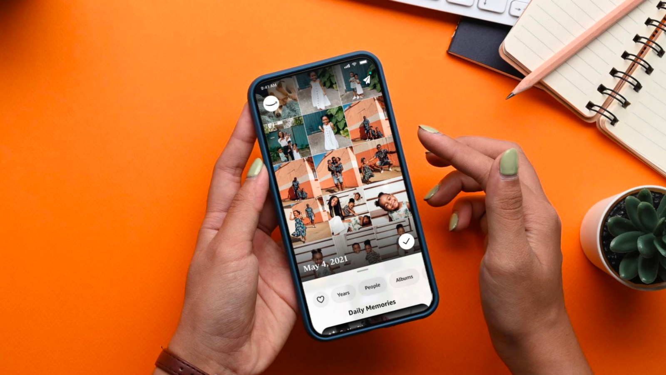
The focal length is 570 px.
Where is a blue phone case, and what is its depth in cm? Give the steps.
Location: (279, 207)
Edges: (306, 65), (374, 329)
Size in the image = √((374 - 306)² + (329 - 65)²) = 273 px
True size ≈ 15.4 cm
Distance = focal length × true size / size in the image = 570 × 15.4 / 273 = 32.2 cm
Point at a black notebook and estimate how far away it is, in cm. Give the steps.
Location: (482, 45)
Edges: (458, 26), (524, 76)
Size in the image = √((524 - 458)² + (76 - 26)²) = 83 px
True size ≈ 5.4 cm
Distance = focal length × true size / size in the image = 570 × 5.4 / 83 = 37.1 cm
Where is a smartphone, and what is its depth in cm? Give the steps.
Location: (344, 196)
Edges: (311, 63), (376, 328)
Size in the image = √((376 - 311)² + (328 - 63)²) = 273 px
True size ≈ 15.4 cm
Distance = focal length × true size / size in the image = 570 × 15.4 / 273 = 32.2 cm
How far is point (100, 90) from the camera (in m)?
0.377
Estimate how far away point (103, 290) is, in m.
0.376
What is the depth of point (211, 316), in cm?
30.5
